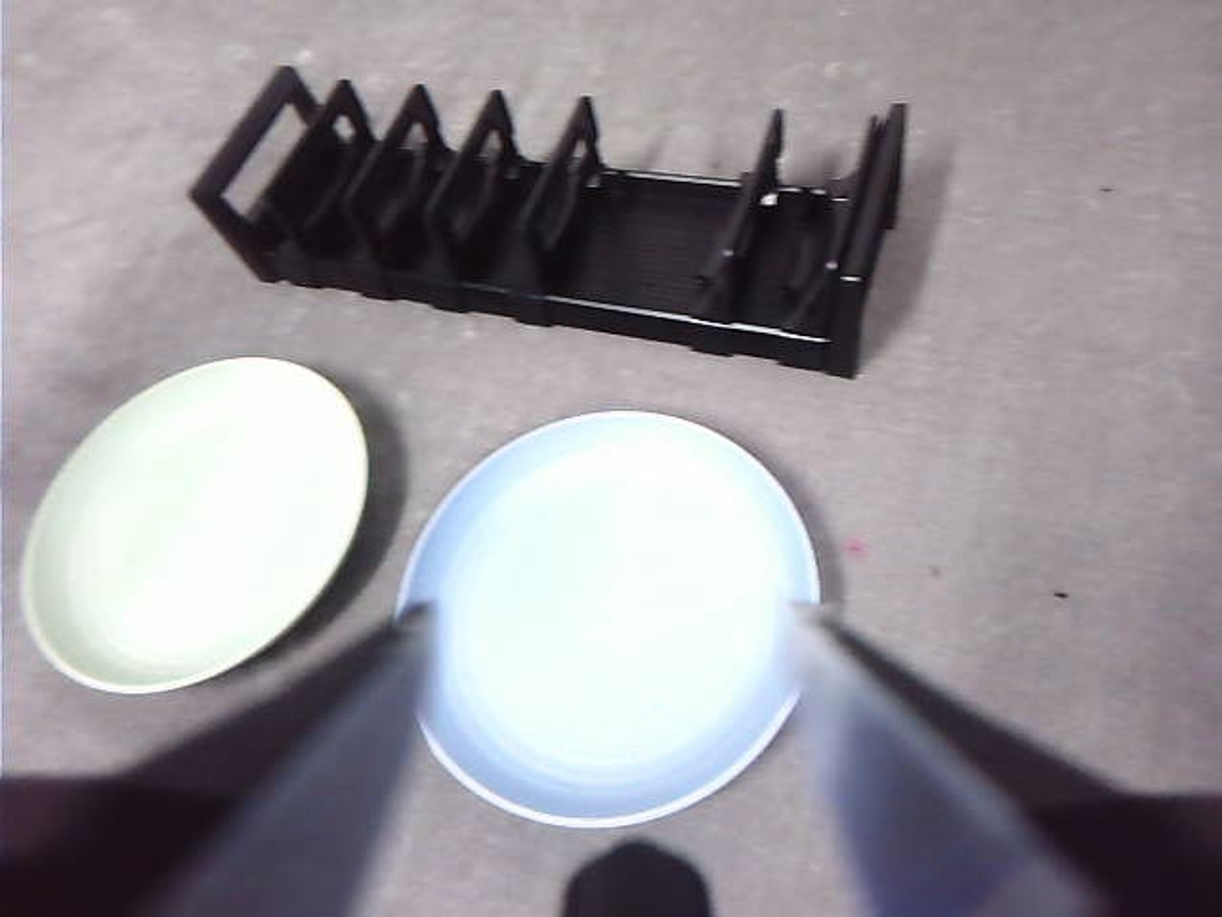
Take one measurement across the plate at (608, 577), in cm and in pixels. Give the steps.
True size ~ 19.8 cm
Edge pixels: (572, 420), (653, 816)
Size in the image = sqrt((653 - 572)**2 + (816 - 420)**2) = 404 px
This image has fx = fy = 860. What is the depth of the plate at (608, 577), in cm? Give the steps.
Distance from the camera = focal length * true size / size in the image = 860 * 19.8 / 404 = 42.1 cm
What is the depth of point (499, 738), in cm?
40.0
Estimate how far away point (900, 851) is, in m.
0.098
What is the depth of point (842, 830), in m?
0.114
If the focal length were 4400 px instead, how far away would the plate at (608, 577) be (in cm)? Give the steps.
Distance from the camera = focal length * true size / size in the image = 4400 * 19.8 / 404 = 215.6 cm
